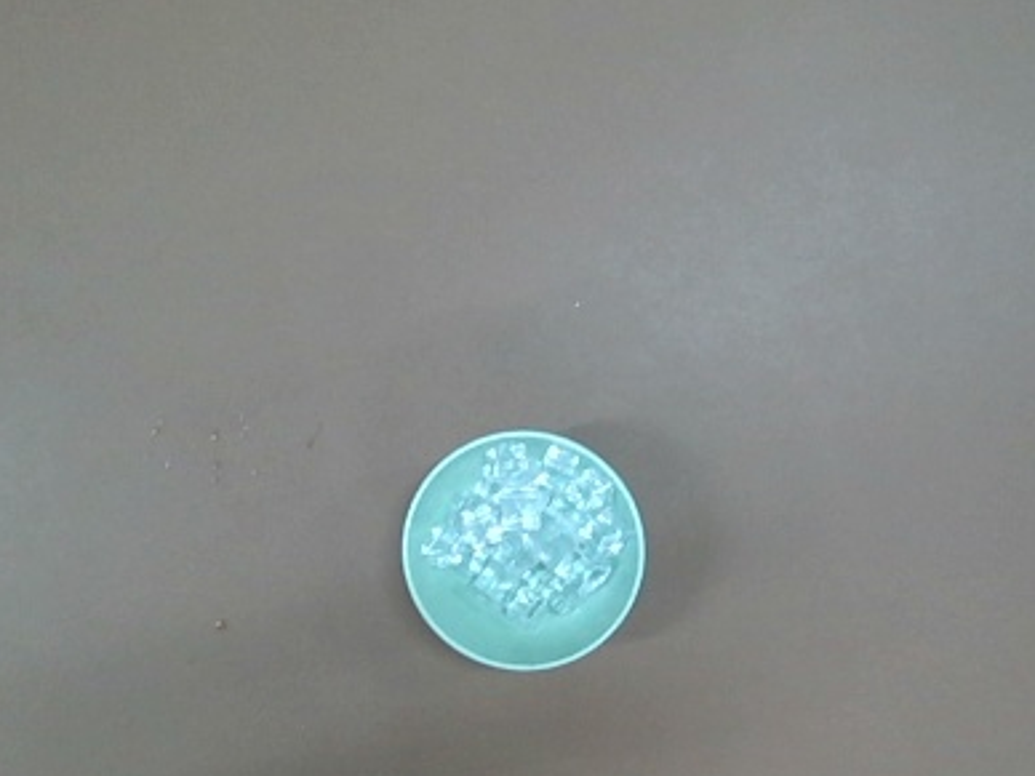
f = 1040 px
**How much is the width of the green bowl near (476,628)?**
13.5 cm

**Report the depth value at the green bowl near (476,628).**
59.4 cm

